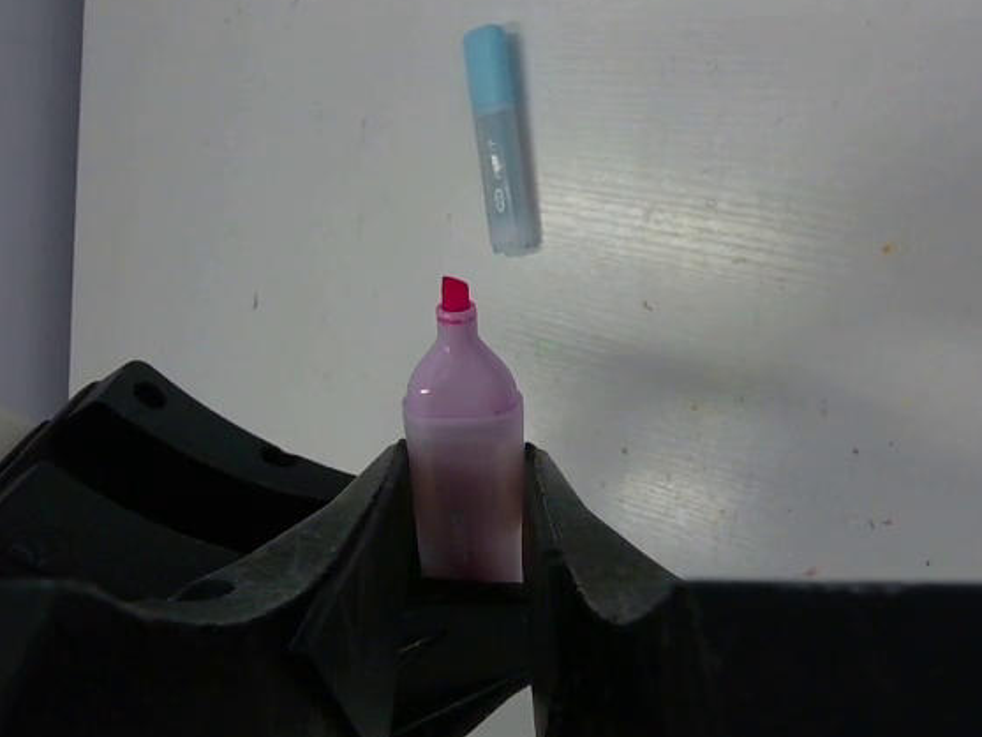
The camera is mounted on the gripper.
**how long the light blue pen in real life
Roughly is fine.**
I make the light blue pen about 5 in.

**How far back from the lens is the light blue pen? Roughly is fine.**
Looks like 14 in.

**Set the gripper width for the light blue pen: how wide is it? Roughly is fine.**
1 in

